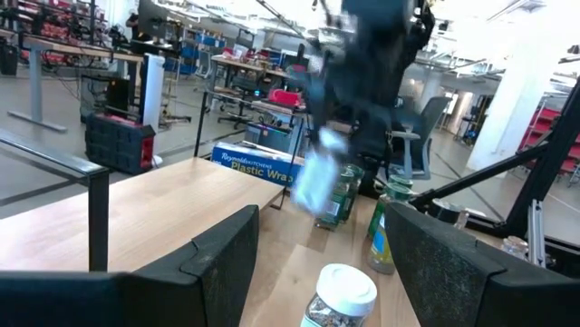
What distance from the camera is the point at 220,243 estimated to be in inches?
2.86

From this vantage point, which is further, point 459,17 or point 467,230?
point 459,17

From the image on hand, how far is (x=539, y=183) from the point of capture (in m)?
0.638

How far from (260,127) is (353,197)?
2225 millimetres

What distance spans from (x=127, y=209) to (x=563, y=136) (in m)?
0.817

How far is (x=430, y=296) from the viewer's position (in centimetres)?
7.7

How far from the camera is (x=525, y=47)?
11.874 ft

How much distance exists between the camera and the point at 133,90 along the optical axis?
10.669 ft

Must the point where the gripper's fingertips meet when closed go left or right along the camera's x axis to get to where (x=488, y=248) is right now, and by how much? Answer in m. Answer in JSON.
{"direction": "right", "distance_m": 0.036}

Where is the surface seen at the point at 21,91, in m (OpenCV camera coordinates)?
(-3.362, -0.928, 3.611)

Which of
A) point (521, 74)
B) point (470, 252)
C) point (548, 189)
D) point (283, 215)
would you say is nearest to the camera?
point (470, 252)

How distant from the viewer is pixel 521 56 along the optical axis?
3638 mm

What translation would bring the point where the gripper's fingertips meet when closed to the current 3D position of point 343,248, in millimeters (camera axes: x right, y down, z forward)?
(73, 114, 367)

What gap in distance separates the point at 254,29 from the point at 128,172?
3.137 meters

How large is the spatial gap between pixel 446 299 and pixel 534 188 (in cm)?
76.3

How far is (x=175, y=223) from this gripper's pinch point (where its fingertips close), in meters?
0.298

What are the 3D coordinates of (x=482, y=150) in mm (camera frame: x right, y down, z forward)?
(2548, -210, 3886)

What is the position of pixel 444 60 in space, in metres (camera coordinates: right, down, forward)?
(2.212, -1.527, 4.217)

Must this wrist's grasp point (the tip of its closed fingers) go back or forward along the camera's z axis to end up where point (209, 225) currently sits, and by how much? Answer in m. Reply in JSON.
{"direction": "forward", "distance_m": 0.264}

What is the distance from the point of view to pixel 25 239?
276mm

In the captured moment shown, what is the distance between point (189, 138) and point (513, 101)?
401.3cm

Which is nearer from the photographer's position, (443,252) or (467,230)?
(443,252)

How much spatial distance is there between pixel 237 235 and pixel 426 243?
0.166 feet

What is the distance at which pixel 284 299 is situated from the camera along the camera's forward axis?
341 millimetres

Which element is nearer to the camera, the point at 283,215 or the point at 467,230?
the point at 283,215

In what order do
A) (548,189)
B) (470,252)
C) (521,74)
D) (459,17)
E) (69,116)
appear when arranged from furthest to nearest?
1. (459,17)
2. (521,74)
3. (69,116)
4. (548,189)
5. (470,252)

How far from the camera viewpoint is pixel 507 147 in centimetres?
370.4
